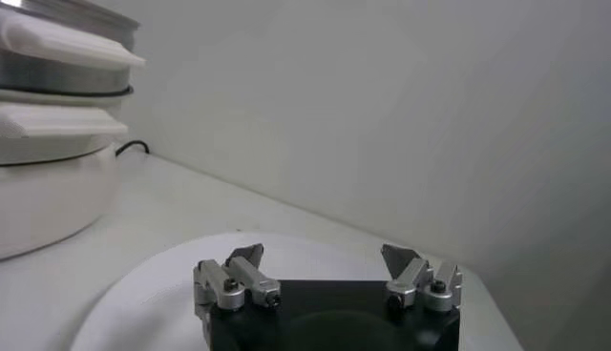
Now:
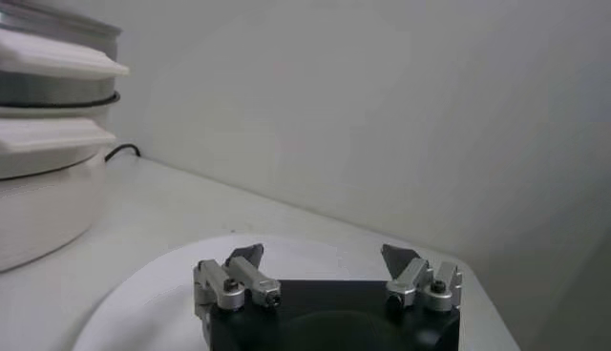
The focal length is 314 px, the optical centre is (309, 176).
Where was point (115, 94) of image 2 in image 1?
[128, 88]
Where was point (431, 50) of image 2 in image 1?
[445, 57]
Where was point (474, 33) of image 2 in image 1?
[489, 42]
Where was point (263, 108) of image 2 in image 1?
[274, 109]
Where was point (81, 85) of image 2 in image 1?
[97, 75]
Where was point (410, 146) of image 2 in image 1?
[420, 153]
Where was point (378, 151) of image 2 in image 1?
[388, 156]
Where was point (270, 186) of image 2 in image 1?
[277, 188]
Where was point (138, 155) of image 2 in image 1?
[148, 152]
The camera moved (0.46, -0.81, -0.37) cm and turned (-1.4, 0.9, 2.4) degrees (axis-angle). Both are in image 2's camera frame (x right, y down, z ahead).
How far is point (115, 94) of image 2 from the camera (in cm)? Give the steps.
Match in image 1: (128, 88)
Lens distortion: small
With the camera's turn undone = (128, 88) rotated by (1.4, -0.9, -2.4) degrees = (116, 87)
Parallax in y = 87 - 94 = -7 px, too small to triangulate
Depth by eye ≈ 33.8 cm
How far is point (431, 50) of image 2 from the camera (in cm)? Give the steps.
Match in image 1: (445, 57)
Lens distortion: small
With the camera's turn undone = (445, 57) rotated by (1.4, -0.9, -2.4) degrees = (435, 43)
Parallax in y = 43 - 50 = -7 px, too small to triangulate
Depth by eye ≈ 44.4 cm
